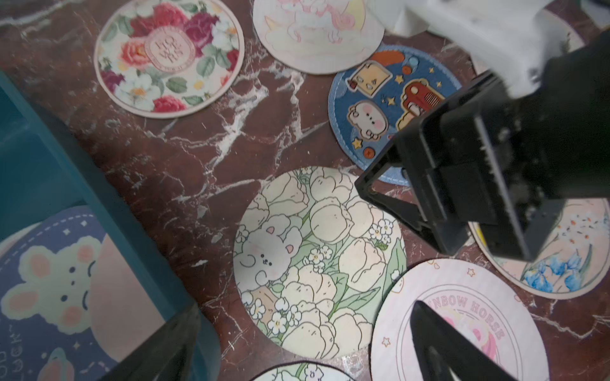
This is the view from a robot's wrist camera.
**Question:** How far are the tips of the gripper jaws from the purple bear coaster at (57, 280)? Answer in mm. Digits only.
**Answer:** 242

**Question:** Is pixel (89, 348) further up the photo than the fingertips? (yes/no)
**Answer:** no

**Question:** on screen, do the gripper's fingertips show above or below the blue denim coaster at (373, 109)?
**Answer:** below

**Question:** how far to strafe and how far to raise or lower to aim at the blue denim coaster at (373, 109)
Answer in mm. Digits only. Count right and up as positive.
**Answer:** (+86, +51)

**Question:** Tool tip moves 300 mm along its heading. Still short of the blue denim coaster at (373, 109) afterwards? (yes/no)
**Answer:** no

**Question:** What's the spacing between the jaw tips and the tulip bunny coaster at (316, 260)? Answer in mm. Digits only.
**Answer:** 131

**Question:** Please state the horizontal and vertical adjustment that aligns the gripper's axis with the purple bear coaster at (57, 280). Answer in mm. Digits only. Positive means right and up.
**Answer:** (-221, -66)

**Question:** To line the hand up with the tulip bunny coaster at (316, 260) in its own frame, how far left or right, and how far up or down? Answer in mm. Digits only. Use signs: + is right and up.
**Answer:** (+13, -76)

